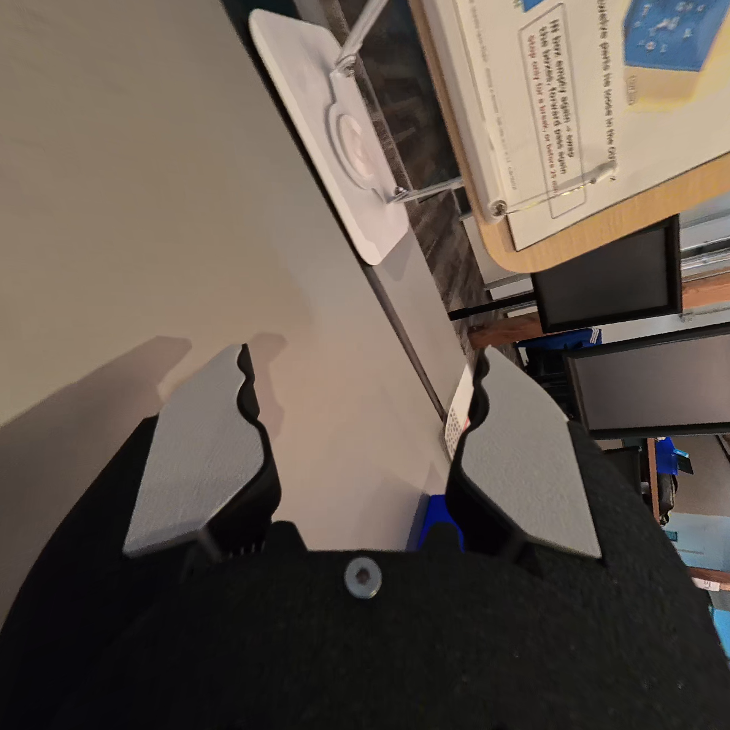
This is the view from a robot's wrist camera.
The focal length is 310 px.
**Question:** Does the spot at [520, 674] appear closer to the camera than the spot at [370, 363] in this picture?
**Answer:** yes

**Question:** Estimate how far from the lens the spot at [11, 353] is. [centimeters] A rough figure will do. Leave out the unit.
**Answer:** 12

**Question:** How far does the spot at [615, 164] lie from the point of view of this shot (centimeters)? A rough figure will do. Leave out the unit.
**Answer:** 23

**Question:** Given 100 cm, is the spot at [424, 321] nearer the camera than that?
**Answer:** yes

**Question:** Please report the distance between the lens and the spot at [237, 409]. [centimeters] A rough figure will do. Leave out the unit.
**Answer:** 9

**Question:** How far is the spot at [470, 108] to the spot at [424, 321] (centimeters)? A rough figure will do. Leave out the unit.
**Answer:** 26

